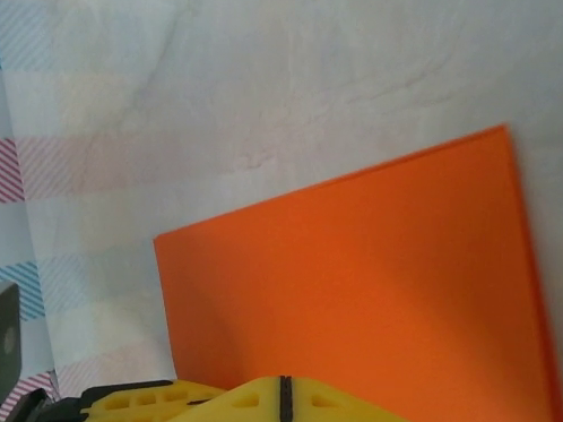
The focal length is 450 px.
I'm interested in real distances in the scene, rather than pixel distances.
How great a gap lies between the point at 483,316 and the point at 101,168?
0.26 meters

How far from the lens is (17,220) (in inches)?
23.10

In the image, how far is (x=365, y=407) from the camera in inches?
2.91

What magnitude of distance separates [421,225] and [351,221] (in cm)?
2.3

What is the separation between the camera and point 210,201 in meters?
0.19

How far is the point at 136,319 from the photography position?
291mm

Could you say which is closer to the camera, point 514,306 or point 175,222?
point 514,306

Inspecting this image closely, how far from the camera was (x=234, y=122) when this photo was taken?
0.16 metres

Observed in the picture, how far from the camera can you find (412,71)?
0.10 metres

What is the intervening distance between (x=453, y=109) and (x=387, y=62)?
22 millimetres

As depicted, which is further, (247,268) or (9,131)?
(9,131)

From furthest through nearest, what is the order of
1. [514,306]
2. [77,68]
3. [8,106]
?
[8,106]
[77,68]
[514,306]

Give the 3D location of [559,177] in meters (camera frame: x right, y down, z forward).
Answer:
(0.052, -0.006, 0.083)

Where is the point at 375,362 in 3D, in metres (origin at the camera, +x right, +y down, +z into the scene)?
(0.027, 0.044, 0.125)

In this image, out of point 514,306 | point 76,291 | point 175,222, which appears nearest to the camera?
point 514,306

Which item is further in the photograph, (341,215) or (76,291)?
(76,291)

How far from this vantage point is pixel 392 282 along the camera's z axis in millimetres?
117

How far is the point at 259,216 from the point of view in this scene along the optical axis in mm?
162

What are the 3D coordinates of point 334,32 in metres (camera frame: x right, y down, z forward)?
(0.014, -0.048, 0.121)

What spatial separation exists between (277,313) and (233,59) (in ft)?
0.30

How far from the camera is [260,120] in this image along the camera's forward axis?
152 mm

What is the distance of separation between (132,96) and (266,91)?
0.12 m

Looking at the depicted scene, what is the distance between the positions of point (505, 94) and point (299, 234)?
75 millimetres
